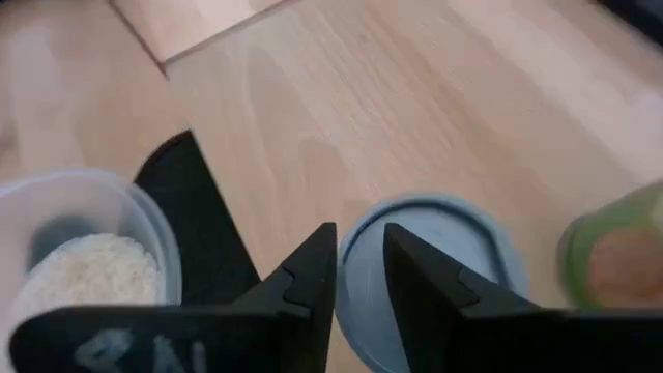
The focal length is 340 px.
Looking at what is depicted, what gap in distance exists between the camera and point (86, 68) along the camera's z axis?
318 mm

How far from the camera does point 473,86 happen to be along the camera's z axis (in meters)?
0.212

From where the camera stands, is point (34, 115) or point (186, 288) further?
point (34, 115)

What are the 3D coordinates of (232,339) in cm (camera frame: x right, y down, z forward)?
(-1.0, 1.6, 3.4)

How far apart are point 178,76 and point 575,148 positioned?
0.856ft

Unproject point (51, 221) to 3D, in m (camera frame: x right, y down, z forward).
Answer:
(-0.186, 0.024, 0.222)

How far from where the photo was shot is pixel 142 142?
27.7cm

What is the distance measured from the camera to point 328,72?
8.99 inches

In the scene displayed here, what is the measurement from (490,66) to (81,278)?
0.294m

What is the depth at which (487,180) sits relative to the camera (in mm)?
186

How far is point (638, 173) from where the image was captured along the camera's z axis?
222 mm

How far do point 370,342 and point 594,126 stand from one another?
9.37 inches

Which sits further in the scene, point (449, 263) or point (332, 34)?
point (332, 34)

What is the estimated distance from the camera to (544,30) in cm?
27.6

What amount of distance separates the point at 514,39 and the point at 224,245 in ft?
0.916

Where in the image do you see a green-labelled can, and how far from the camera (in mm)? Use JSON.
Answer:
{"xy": [613, 249], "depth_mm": 127}

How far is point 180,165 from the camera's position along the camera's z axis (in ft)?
0.815

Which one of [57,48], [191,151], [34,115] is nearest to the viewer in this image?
[191,151]
